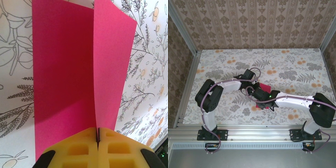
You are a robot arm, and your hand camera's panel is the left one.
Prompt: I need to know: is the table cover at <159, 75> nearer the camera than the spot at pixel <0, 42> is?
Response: nope

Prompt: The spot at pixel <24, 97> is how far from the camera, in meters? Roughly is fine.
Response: 0.09

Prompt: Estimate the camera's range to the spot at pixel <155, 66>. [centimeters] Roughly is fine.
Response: 18

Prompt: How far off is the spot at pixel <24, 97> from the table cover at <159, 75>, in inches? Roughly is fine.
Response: 8

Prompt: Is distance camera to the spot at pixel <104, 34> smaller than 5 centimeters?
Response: nope

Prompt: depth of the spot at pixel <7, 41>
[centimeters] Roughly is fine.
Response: 7

